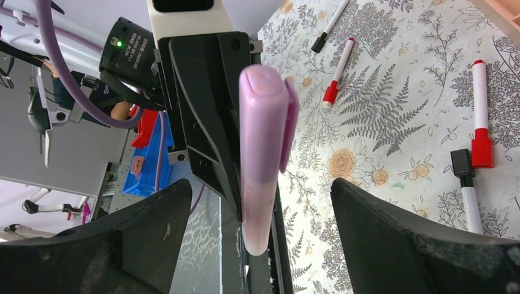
<question>With 110 mm more along my pointing direction, would I still be short of the red marker @ (329, 99)?</question>
<answer>yes</answer>
<question>Must the jaws be moved left so they line up with the red marker @ (329, 99)?</question>
<answer>no</answer>
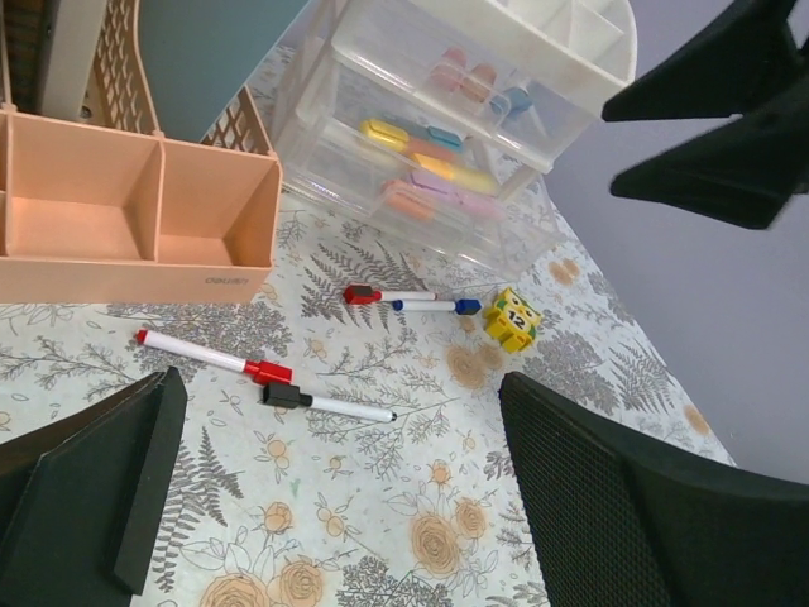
<question>With 490 mm more along my pointing direction, would I still be short of the yellow highlighter @ (462, 176)?</question>
<answer>no</answer>
<question>Must the jaws be moved left so they line up with the yellow highlighter @ (462, 176)?</question>
<answer>no</answer>
